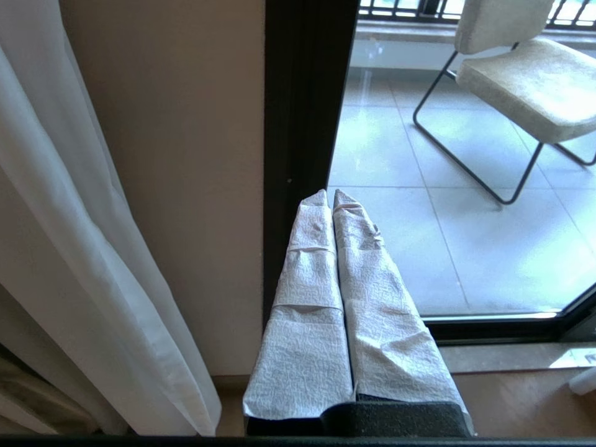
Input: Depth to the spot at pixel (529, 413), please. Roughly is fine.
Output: Somewhere near 46 in.
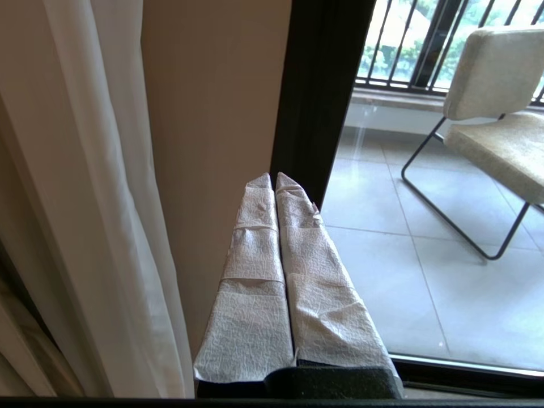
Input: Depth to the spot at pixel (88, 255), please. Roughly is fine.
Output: Somewhere near 16 in.
